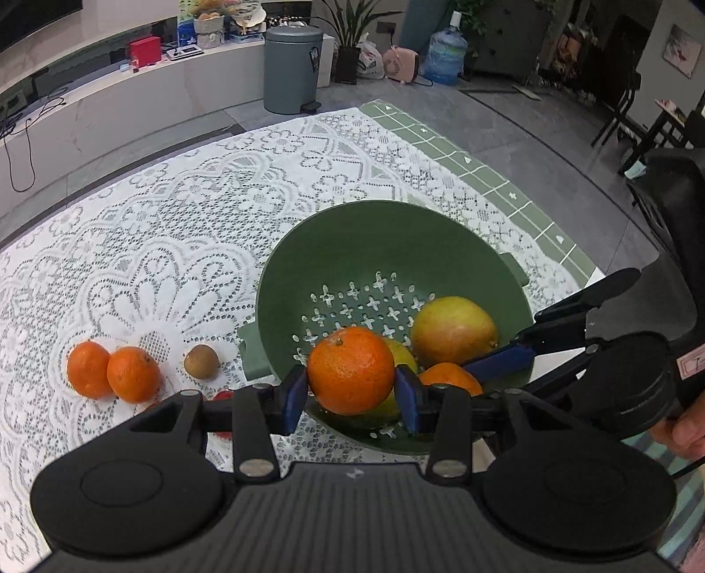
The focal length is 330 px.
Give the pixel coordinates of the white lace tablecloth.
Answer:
[176, 246]

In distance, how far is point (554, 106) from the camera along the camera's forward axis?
94.27 inches

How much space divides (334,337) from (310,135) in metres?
0.404

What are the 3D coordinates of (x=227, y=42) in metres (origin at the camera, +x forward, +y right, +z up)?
(1.113, -0.594, 1.177)

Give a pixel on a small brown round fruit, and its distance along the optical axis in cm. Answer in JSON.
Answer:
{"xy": [201, 361], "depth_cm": 22.5}

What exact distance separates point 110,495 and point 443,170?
46.3cm

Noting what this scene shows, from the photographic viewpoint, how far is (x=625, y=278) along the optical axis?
0.148 m

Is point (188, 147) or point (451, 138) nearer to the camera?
point (188, 147)

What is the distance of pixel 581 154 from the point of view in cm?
177.6

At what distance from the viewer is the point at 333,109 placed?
1386 mm

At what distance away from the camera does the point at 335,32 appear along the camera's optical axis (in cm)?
140.0

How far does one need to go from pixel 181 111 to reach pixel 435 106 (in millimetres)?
1337

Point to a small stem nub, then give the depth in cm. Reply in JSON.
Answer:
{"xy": [339, 341], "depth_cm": 15.0}

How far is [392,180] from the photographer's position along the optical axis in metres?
0.410

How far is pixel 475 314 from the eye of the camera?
9.30 inches

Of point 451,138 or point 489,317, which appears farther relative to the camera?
point 451,138

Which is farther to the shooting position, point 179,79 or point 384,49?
point 384,49

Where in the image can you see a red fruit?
[222, 395]

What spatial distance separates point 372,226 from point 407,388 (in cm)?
17.7

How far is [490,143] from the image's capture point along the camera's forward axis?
146.8cm

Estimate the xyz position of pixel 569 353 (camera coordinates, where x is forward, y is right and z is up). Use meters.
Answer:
(0.302, 0.238, -0.065)
